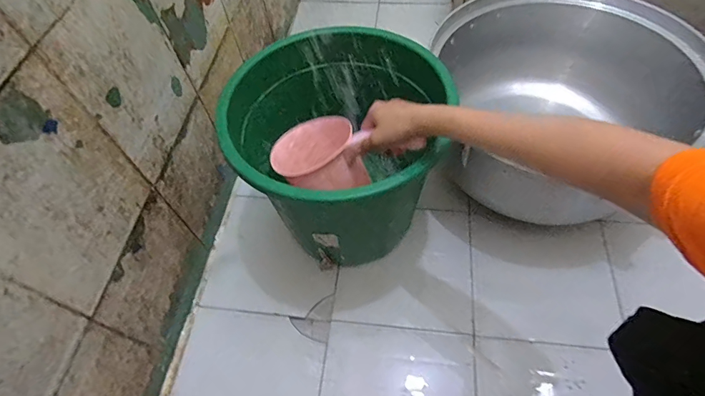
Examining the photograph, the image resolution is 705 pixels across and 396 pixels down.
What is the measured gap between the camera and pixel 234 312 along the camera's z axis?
2.471 ft

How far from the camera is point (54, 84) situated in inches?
17.16

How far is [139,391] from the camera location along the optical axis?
2.069 ft

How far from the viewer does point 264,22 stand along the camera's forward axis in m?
1.005

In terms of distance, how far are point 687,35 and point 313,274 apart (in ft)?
2.636

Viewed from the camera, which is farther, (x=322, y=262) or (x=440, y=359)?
(x=322, y=262)

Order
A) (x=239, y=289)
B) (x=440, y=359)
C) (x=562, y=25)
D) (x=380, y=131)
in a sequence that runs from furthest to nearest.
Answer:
(x=562, y=25) > (x=239, y=289) > (x=440, y=359) > (x=380, y=131)

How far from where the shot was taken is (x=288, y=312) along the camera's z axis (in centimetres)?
75.0

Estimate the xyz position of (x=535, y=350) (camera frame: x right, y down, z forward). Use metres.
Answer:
(0.309, 0.258, 0.690)

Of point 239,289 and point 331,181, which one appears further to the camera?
point 239,289

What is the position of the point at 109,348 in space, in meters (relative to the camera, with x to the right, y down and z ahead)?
(-0.332, 0.206, 0.557)

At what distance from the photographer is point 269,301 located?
76.2 centimetres

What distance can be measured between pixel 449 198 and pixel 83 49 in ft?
2.099

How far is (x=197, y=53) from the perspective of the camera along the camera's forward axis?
717 millimetres

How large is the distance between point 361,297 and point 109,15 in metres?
0.578

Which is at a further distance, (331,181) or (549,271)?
(549,271)

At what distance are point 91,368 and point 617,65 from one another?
3.547ft

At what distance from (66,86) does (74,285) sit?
9.06 inches

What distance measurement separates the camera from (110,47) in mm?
513

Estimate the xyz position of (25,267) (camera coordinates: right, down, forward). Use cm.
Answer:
(-33.5, 7.1, 41.8)

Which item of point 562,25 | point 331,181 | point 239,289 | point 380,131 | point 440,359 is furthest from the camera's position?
point 562,25

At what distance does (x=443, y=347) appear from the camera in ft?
2.305

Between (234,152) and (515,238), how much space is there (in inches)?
20.93
